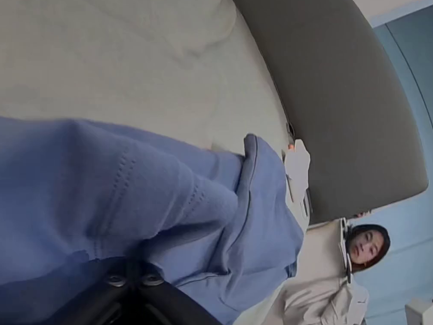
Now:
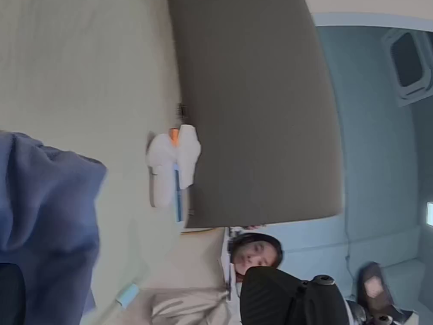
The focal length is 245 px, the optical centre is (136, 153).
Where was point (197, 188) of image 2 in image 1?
[313, 190]
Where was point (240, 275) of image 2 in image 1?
[356, 264]
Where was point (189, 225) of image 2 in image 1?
[311, 222]
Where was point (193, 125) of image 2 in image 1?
[301, 139]
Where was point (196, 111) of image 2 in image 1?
[301, 127]
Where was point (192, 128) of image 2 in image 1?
[301, 141]
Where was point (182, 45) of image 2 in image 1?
[277, 76]
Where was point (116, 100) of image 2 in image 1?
[267, 135]
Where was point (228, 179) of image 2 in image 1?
[335, 177]
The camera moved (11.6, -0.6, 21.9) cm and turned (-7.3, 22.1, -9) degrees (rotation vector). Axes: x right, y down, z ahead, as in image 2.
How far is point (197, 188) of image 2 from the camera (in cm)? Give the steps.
Same point in image 1: (313, 190)
Lens distortion: too large to triangulate
Depth by eye ≈ 72.4 cm
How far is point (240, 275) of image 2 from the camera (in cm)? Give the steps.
Same point in image 1: (356, 264)
Lens distortion: too large to triangulate
Depth by eye ≈ 86.9 cm
